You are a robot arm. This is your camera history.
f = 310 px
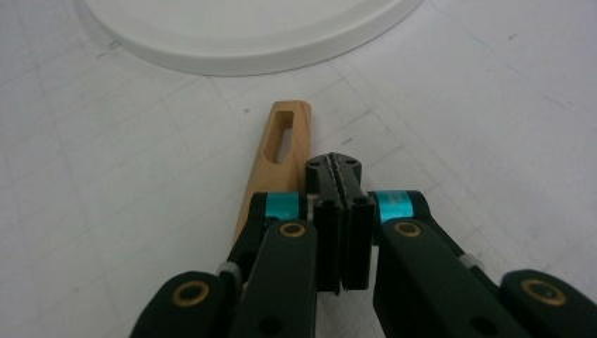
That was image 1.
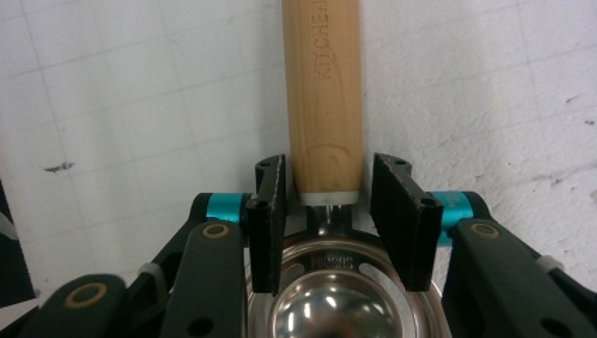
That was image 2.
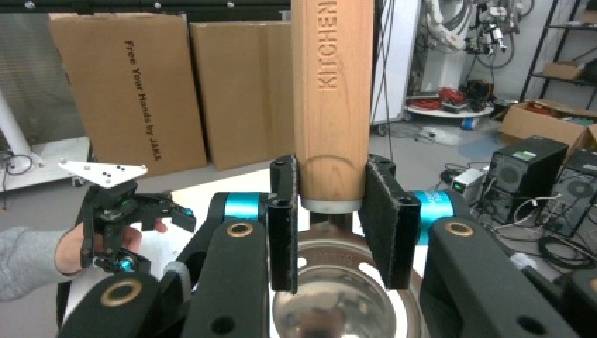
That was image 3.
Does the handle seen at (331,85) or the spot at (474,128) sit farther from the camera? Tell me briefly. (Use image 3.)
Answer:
Probably the spot at (474,128).
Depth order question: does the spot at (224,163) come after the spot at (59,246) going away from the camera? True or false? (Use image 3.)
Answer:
true
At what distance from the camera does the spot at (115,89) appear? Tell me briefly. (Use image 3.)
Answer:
166.7 centimeters.
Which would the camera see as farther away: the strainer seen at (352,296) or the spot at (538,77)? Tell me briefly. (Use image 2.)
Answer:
The spot at (538,77), by depth.
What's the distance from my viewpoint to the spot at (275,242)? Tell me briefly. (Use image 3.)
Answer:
It's about 7.8 centimeters away.
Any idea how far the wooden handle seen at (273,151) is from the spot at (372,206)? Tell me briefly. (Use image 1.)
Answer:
About 4.3 centimeters.
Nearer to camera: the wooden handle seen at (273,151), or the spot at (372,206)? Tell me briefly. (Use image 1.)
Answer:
The spot at (372,206) is in front.
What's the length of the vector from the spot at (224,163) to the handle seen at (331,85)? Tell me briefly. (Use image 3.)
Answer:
About 202.0 centimeters.
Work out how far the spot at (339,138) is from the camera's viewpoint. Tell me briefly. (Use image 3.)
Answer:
Roughly 9.9 centimeters.
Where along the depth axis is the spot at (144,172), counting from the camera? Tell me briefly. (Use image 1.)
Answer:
12.4 centimeters, roughly.
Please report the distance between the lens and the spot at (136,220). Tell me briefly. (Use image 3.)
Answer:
I'd say 42.5 centimeters.
